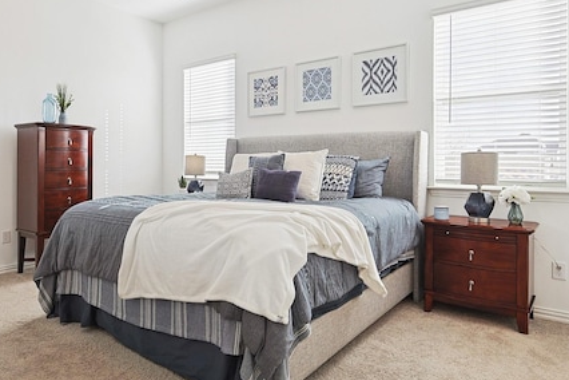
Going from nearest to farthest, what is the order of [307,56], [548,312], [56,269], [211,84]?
[56,269]
[548,312]
[307,56]
[211,84]

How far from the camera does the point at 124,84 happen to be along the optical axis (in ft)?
16.8

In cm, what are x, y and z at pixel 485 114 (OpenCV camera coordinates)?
(152, -59, 343)

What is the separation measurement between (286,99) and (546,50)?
226 cm

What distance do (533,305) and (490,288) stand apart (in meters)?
0.50

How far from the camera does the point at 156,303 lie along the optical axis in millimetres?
2188

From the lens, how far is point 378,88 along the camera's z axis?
12.8ft

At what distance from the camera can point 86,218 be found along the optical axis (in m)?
2.58

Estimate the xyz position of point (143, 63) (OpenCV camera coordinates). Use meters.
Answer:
(-1.82, -1.63, 5.35)

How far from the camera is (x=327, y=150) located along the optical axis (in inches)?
151

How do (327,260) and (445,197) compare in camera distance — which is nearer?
(327,260)

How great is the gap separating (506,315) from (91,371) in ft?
8.72

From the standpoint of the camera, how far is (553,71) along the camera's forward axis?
3.16 meters

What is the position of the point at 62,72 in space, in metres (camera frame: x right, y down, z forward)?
(-2.41, -1.26, 4.42)

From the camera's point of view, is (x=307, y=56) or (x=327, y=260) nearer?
(x=327, y=260)

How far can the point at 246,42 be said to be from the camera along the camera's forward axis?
15.7ft

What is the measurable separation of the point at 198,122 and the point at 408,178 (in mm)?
2782

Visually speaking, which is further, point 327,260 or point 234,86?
point 234,86

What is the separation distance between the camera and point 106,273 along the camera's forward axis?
2.39 metres

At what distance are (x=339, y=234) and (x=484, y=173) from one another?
55.5 inches

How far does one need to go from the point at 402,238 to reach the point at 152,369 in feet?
5.89

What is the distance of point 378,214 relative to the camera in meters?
2.83

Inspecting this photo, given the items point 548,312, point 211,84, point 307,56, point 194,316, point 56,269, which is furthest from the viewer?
point 211,84
